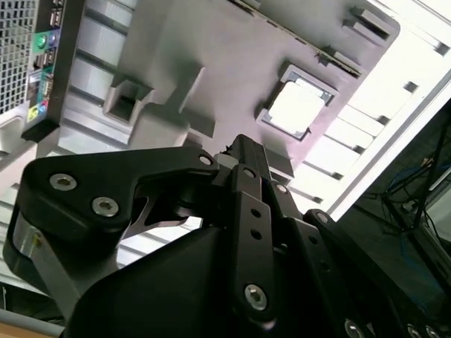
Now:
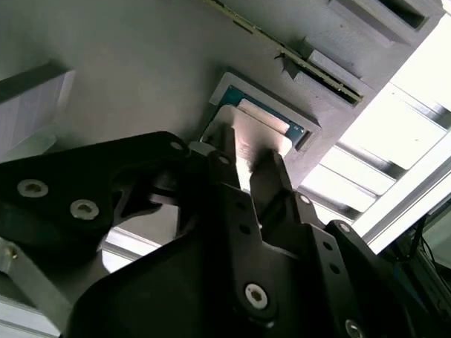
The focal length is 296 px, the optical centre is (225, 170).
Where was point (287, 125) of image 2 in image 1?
[322, 92]
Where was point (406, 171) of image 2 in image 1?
[389, 120]
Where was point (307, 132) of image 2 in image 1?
[332, 95]
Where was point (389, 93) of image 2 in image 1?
[376, 72]
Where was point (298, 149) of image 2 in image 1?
[327, 105]
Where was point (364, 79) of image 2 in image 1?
[362, 66]
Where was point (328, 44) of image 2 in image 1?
[342, 48]
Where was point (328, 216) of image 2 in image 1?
[344, 152]
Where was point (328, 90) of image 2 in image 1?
[343, 71]
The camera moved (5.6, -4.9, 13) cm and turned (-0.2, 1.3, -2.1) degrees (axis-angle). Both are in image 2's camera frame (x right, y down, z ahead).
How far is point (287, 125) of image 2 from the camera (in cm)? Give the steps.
In image 1: (322, 92)
Lens distortion: small
With the camera's turn undone = (322, 92) rotated by (0.2, -1.3, 2.1) degrees = (317, 95)
Disparity in x = 317 - 287 = 30 px
Pixels from centre = 317 - 225 = 92 px
Depth = (focal length × move right - pixels from centre × move ahead) / disparity = (296 × 5.6 - 92 × 13) / 30 = (1657.6 - 1196) / 30 = 461.6 / 30 = 15.4 cm
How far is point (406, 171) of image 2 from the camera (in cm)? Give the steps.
In image 1: (389, 120)
Lens distortion: small
With the camera's turn undone = (389, 120) rotated by (0.2, -1.3, 2.1) degrees = (382, 125)
Disparity in y = 125 - 171 = -46 px
Pixels from centre = 125 - 170 = -45 px
Depth = (focal length × move down - pixels from centre × move ahead) / disparity = (296 × (-4.9) - (-45) × 13) / (-46) = (-1450.4 - (-585)) / (-46) = -865.4 / (-46) = 18.8 cm
